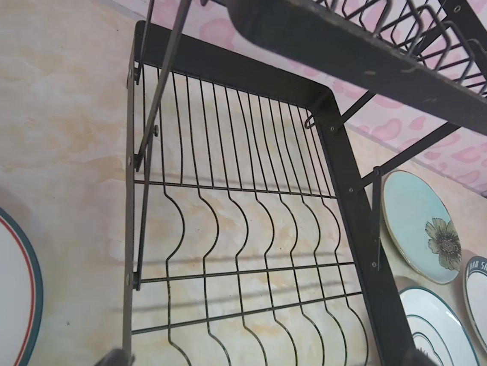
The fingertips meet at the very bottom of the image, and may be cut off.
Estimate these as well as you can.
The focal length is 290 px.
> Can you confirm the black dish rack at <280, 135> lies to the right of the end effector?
Yes
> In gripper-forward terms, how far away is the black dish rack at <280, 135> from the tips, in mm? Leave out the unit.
369
